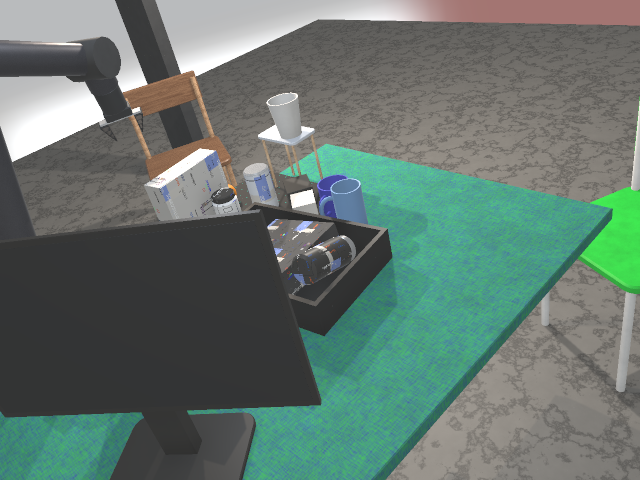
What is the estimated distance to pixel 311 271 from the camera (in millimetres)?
1098

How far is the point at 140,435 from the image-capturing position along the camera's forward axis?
37.86 inches

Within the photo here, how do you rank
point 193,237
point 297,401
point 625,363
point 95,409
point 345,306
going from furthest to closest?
point 625,363 → point 345,306 → point 95,409 → point 297,401 → point 193,237

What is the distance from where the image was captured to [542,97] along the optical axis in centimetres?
393.4

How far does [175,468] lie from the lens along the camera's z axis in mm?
892

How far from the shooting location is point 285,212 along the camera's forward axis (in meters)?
1.35

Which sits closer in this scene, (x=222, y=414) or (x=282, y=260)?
(x=222, y=414)

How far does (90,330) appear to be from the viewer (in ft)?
2.48

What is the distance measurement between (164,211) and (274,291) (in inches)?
28.48

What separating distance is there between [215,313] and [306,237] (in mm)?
530

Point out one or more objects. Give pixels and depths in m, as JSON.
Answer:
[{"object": "can", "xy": [260, 184], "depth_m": 1.453}, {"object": "cup", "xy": [286, 114], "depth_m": 1.430}]

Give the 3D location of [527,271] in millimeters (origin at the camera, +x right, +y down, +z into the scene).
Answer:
(400, 61, 1109)

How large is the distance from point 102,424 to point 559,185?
2651 millimetres

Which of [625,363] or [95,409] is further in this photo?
[625,363]

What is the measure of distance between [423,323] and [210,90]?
506.8 centimetres

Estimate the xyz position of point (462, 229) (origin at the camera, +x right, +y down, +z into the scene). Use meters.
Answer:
(0.314, -0.023, 1.267)

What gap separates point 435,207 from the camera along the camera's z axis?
1363 millimetres

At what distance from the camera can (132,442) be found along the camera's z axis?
37.51 inches
